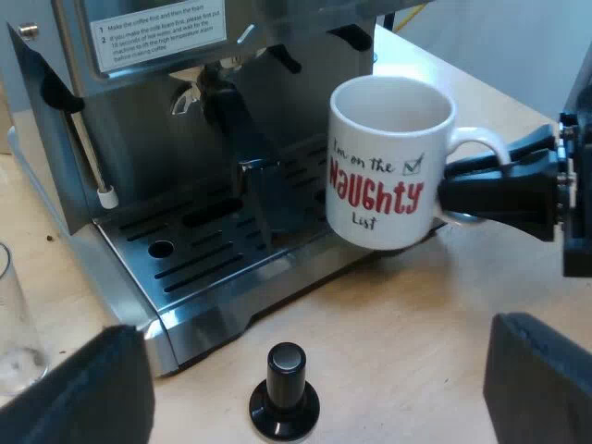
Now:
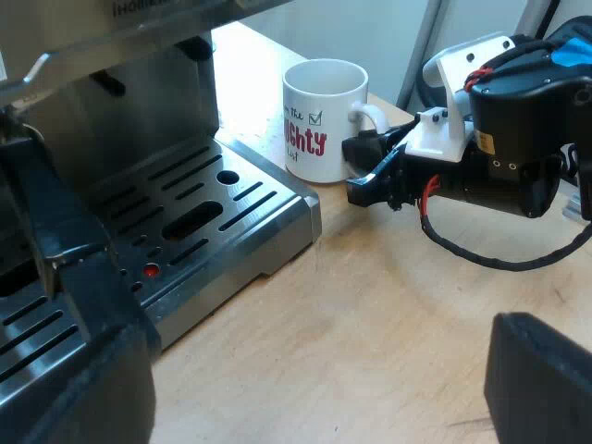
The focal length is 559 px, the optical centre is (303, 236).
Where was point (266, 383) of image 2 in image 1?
[388, 332]
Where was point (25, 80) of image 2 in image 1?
[238, 41]
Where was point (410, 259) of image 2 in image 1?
[540, 250]
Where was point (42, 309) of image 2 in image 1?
[218, 238]
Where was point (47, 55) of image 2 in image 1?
[253, 26]
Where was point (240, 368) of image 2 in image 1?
[367, 317]
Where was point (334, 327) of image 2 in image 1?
[456, 298]
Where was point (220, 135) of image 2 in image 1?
hidden
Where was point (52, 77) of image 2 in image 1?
[254, 42]
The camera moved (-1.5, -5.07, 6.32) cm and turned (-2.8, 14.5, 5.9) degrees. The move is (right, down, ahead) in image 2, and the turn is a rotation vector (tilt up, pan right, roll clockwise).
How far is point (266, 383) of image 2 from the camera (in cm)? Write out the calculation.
Match in image 1: (388, 332)
Lens distortion: small
Without the rotation = (388, 332) rotated by (2.8, -14.5, -5.9) degrees = (254, 301)
Shift in y = 301 - 383 = -82 px
Pixels from centre = 301 - 236 = 65 px
Depth = (focal length · move down - pixels from centre · move ahead) / shift = (559 · (-5.07) - 65 · 6.32) / (-82) = (-2834.13 - 410.8) / (-82) = -3244.93 / (-82) = 39.6 cm
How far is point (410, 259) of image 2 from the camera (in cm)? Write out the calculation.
Match in image 1: (540, 250)
Lens distortion: small
Without the rotation = (540, 250) rotated by (2.8, -14.5, -5.9) degrees = (385, 207)
Shift in y = 207 - 259 = -52 px
Pixels from centre = 207 - 236 = -29 px
Depth = (focal length · move down - pixels from centre · move ahead) / shift = (559 · (-5.07) - (-29) · 6.32) / (-52) = (-2834.13 - (-183.28)) / (-52) = -2650.85 / (-52) = 51.0 cm
